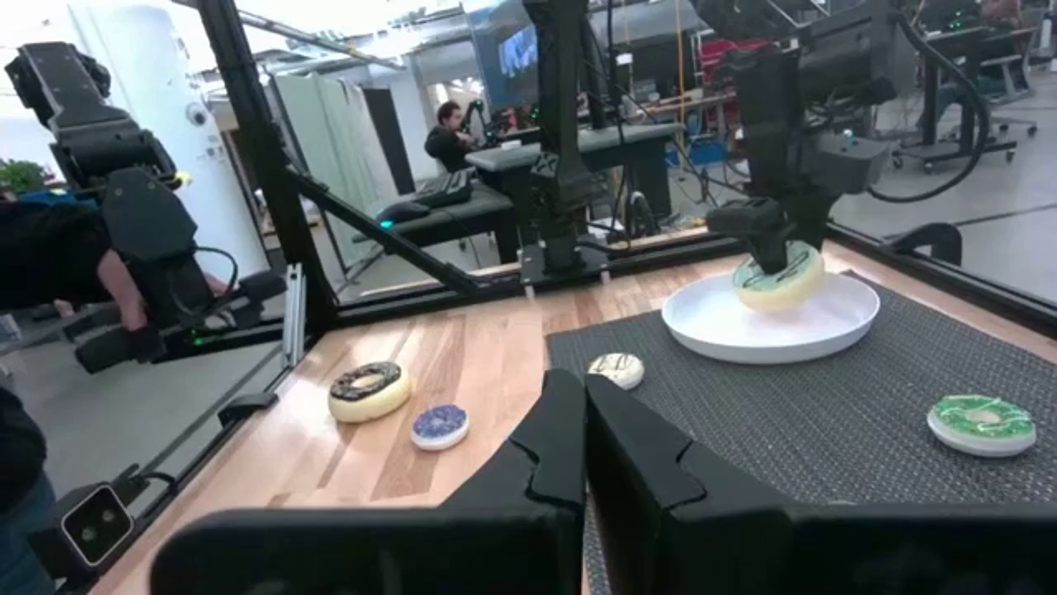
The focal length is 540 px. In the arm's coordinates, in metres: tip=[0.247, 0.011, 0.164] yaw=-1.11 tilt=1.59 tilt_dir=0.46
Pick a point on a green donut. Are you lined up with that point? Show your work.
Green donut: at (981, 415)
Going straight down, the gripper lands: below the picture
Gap right in the picture ≈ 0.240 m
Gap up in the picture ≈ 0.186 m
Picture right, in the arm's axes = (cos(yaw), sin(yaw)) = (cos(-1.11), sin(-1.11)) = (0.445, -0.896)
Picture up, in the arm's axes = (-sin(yaw), cos(yaw)) = (0.896, 0.445)
Move = gap right × picture right + gap up × picture up = 0.240 × (0.445, -0.896) + 0.186 × (0.896, 0.445) = (0.273, -0.132) m
Target = tip + move = (0.247, 0.011) + (0.273, -0.132) = (0.520, -0.121) m
Distance to move = √(0.273² + (-0.132)²) = 0.303 m
Lined up (within 0.02 m)? 0.303 ≥ 0.02, so no
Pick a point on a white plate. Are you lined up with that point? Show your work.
White plate: at (729, 339)
Going straight down, the gripper lands: below the picture
Gap right in the picture ≈ 0.145 m
Gap up in the picture ≈ 0.367 m
Picture right, in the arm's axes = (cos(yaw), sin(yaw)) = (cos(-1.11), sin(-1.11)) = (0.445, -0.896)
Picture up, in the arm's axes = (-sin(yaw), cos(yaw)) = (0.896, 0.445)
Move = gap right × picture right + gap up × picture up = 0.145 × (0.445, -0.896) + 0.367 × (0.896, 0.445) = (0.393, 0.033) m
Target = tip + move = (0.247, 0.011) + (0.393, 0.033) = (0.640, 0.044) m
Distance to move = √(0.393² + 0.033²) = 0.394 m
Lined up (within 0.02 m)? 0.394 ≥ 0.02, so no
